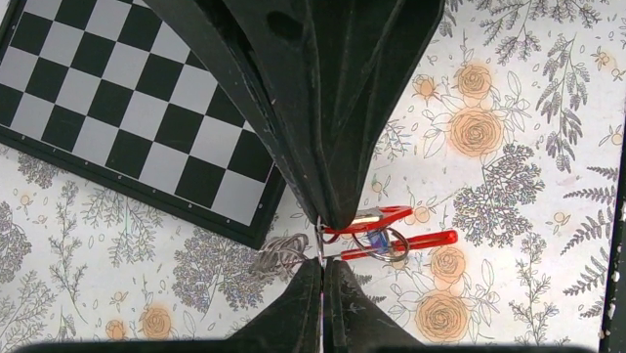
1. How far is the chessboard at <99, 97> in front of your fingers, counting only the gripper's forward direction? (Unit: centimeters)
Approx. 23.2cm.
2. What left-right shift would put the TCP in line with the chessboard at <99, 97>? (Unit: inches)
Just about 8.1in to the left.
